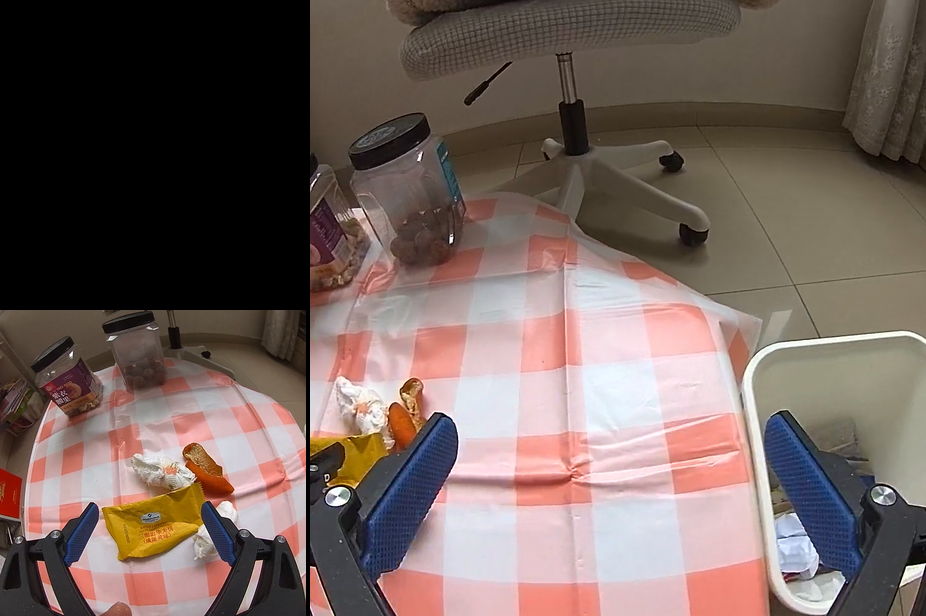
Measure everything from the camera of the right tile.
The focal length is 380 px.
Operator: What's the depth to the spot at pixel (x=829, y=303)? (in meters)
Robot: 0.673 m
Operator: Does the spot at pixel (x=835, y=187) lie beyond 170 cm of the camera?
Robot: No
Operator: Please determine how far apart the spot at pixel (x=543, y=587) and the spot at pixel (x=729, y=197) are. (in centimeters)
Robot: 91.0 cm
